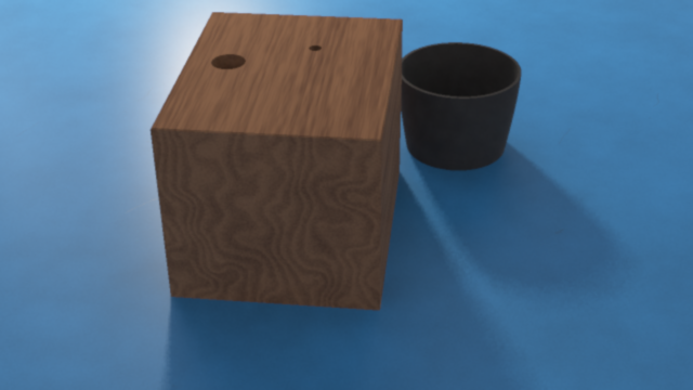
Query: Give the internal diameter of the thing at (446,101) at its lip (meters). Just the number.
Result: 0.053
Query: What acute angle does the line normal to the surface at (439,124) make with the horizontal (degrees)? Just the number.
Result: 6
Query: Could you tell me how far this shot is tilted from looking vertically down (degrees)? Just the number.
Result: 57
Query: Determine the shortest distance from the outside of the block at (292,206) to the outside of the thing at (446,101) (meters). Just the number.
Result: 0.008
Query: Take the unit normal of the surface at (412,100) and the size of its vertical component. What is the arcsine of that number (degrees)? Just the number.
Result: 4
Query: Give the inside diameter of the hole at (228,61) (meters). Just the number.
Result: 0.013
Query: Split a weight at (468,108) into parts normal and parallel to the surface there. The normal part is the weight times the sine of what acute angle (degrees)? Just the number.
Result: 4
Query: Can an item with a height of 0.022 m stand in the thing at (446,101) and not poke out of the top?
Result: Yes
